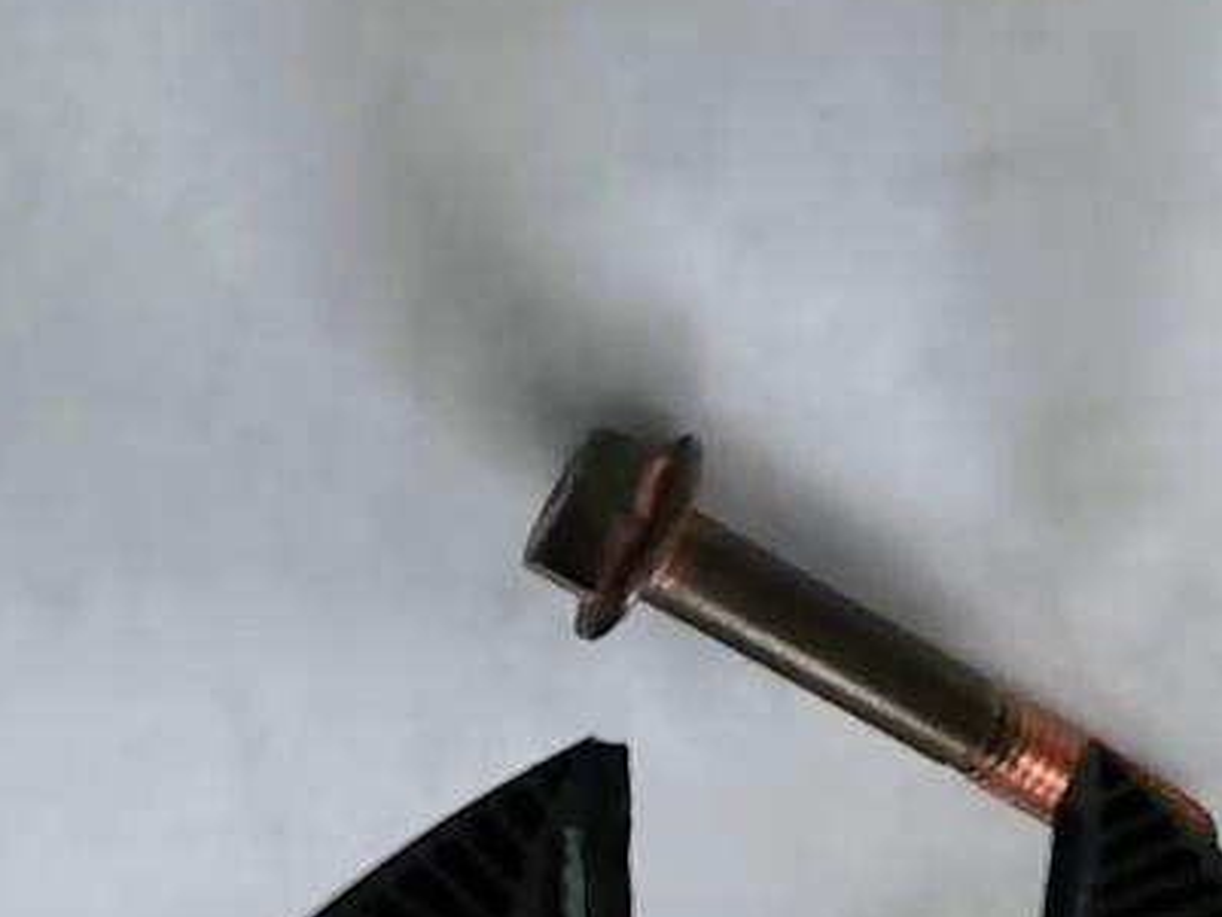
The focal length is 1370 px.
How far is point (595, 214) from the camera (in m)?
0.129
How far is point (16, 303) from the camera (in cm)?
14.1
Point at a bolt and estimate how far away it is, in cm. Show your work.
Pixel: (790, 626)
Edges: (546, 500), (1001, 682)
Size in the image = √((1001 − 546)² + (682 − 500)²) = 490 px
Real size ≈ 5.0 cm
Depth = focal length × real size ÷ size in the image = 1370 × 5.0 ÷ 490 = 14.0 cm
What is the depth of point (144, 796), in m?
0.169
